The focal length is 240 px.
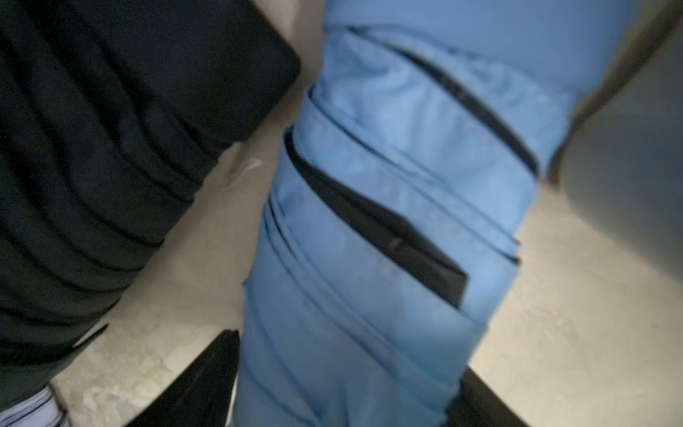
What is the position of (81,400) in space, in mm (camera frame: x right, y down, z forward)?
(-131, 96, 126)

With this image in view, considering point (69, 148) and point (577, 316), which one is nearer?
point (69, 148)

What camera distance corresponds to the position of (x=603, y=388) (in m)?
0.11

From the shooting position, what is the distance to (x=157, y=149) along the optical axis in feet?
0.20

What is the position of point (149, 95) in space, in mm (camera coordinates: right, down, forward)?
(-45, -26, 59)

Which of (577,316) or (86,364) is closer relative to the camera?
(577,316)

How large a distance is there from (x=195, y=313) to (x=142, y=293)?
22mm

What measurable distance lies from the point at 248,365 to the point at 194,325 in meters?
0.05

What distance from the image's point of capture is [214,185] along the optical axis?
0.08 m

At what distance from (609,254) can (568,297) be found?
0.063 feet

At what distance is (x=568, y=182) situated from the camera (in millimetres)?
68

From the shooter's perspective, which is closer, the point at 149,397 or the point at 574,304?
the point at 574,304

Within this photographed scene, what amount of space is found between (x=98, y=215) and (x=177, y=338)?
0.07 metres

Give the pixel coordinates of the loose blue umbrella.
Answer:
(388, 222)

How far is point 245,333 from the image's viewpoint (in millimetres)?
66

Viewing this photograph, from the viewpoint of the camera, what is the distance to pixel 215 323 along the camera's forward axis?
10.1cm

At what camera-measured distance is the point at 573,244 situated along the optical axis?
81 millimetres

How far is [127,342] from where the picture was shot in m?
0.11
